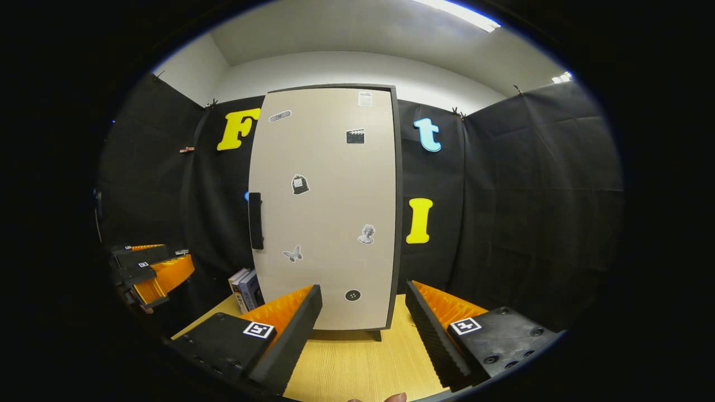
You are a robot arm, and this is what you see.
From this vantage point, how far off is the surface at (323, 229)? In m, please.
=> 0.357 m
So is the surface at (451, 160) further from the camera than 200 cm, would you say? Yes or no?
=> no
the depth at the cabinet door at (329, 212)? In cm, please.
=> 35.8 cm
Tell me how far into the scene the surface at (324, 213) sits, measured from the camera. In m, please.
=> 0.357 m
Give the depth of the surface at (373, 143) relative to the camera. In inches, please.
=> 14.2 in
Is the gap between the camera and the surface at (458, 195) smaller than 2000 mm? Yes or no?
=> yes
